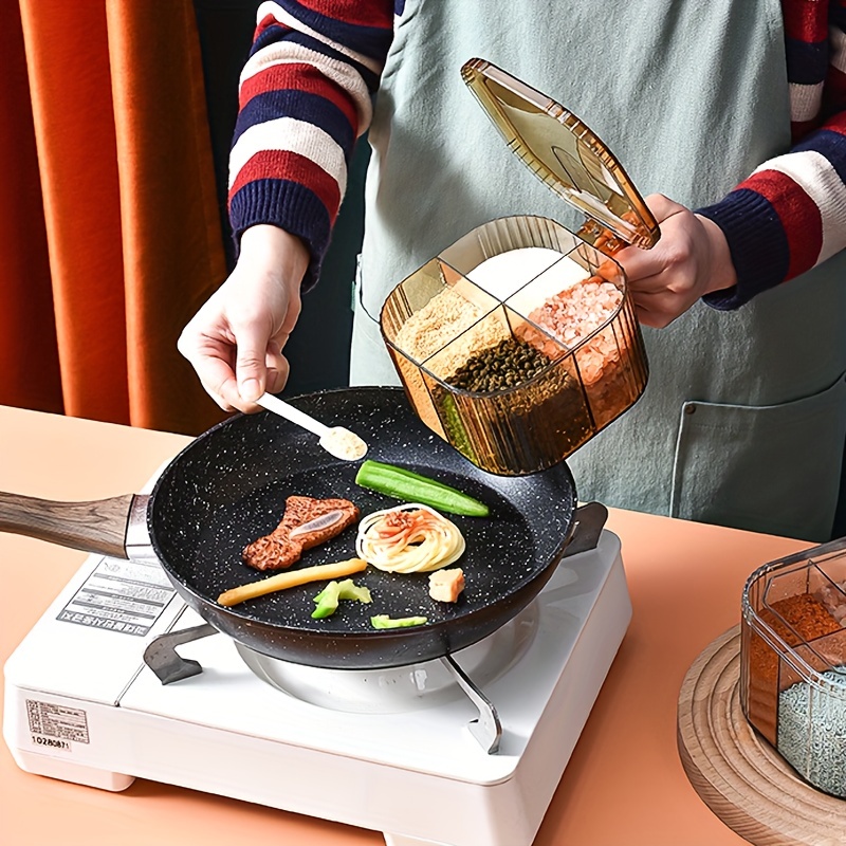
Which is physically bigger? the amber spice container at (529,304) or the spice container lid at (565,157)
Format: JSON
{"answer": "amber spice container"}
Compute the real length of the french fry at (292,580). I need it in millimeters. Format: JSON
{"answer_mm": 91}
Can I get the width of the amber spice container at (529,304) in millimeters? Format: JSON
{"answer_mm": 141}
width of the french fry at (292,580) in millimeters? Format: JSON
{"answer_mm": 8}
